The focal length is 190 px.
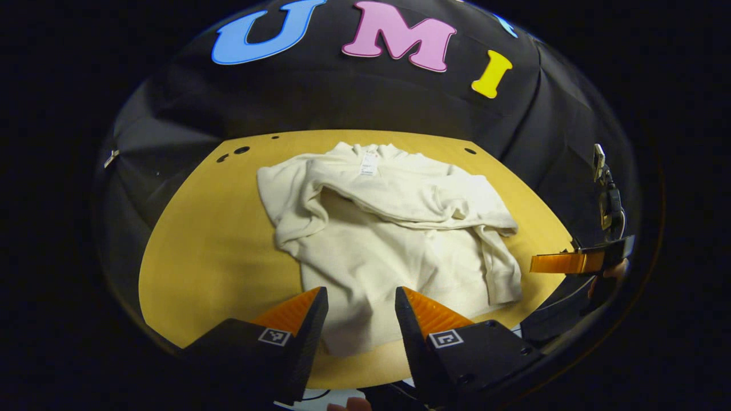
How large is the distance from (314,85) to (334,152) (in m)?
0.266

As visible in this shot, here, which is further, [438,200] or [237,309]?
[438,200]

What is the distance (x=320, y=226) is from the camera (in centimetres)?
25.4

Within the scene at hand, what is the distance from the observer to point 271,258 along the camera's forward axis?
21.5cm

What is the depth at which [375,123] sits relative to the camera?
0.593 m

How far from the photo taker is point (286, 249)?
0.225 meters

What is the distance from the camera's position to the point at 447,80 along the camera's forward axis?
0.440 m

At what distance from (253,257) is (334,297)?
0.129m

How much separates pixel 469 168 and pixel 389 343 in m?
0.556

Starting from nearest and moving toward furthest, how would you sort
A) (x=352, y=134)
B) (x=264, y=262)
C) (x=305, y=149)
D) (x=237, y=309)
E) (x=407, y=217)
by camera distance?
(x=237, y=309) → (x=264, y=262) → (x=407, y=217) → (x=305, y=149) → (x=352, y=134)

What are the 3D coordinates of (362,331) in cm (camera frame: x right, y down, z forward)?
(-0.2, 14.6, 15.1)

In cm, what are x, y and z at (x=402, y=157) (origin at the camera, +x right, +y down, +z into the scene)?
(9.8, -15.1, 45.3)

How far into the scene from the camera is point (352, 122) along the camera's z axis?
1.894 ft

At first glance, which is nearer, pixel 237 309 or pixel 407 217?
pixel 237 309

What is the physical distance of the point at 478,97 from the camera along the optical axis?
50.7 cm

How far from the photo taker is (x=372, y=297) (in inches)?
7.27

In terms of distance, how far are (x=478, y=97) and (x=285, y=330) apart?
2.938 ft

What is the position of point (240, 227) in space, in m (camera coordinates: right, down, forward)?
(-0.202, 0.034, 0.246)

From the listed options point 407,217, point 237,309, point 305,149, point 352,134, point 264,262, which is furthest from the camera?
point 352,134

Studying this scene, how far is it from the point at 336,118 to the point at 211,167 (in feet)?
1.469

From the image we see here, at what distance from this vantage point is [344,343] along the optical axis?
0.449 feet

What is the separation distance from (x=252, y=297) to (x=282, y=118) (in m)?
0.588
